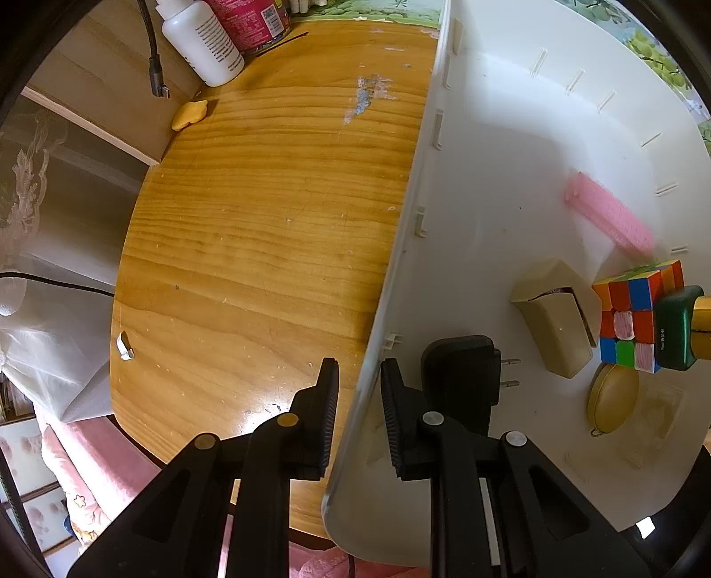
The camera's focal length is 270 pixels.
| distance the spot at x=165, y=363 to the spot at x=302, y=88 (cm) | 23.0 |
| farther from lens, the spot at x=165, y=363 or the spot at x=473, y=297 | spot at x=165, y=363 |
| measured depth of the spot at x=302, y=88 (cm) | 15.9 |
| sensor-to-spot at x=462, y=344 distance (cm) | 12.1 |
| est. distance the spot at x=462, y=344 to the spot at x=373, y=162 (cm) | 11.5 |
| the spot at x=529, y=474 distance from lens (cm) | 4.8 |
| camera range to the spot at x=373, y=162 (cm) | 15.1 |
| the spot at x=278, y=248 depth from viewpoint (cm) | 15.6 |
